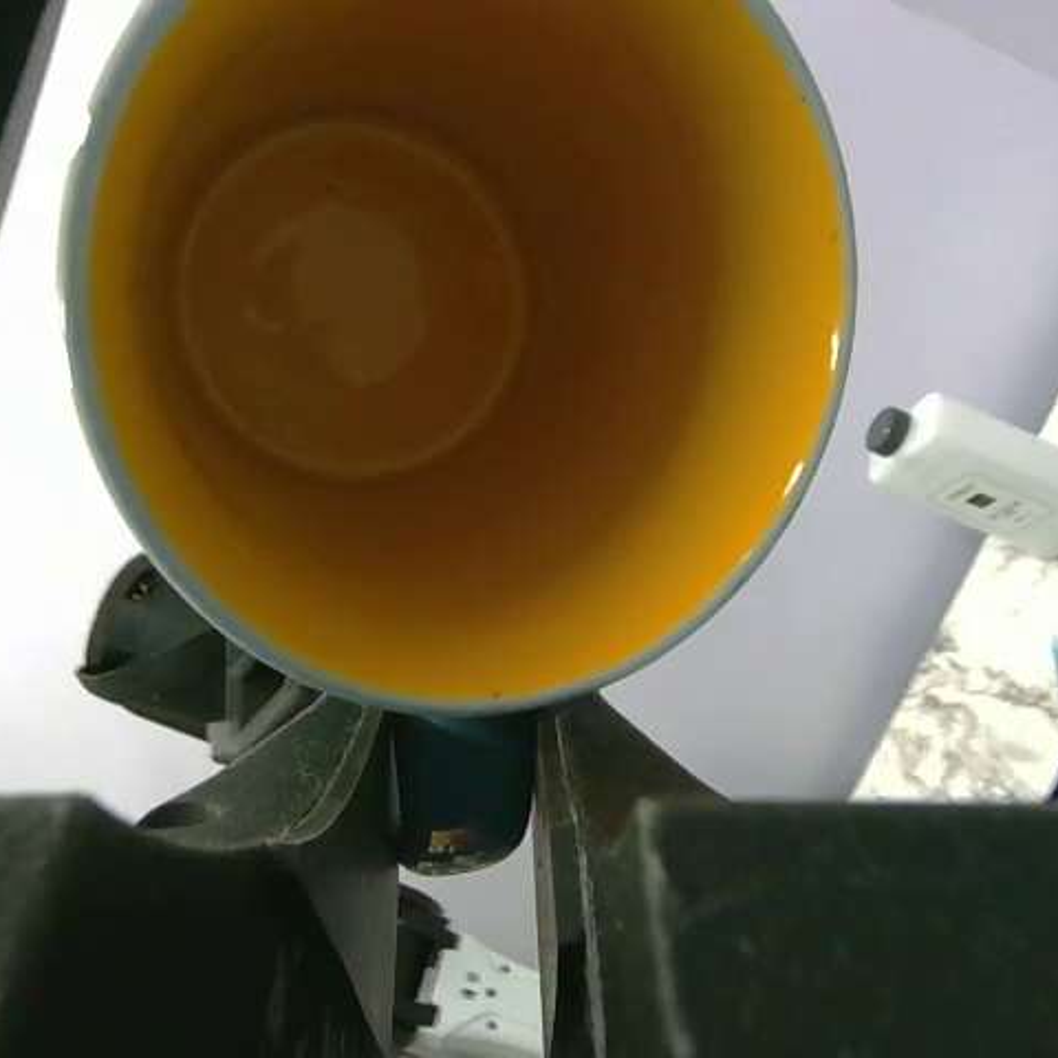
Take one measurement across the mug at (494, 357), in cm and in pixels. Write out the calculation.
True size ≈ 8.1 cm
Edges: (71, 357), (847, 357)
Size in pixels = 847 − 71 = 776 px
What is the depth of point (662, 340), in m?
0.13
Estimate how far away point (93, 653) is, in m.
0.30
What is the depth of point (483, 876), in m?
0.86
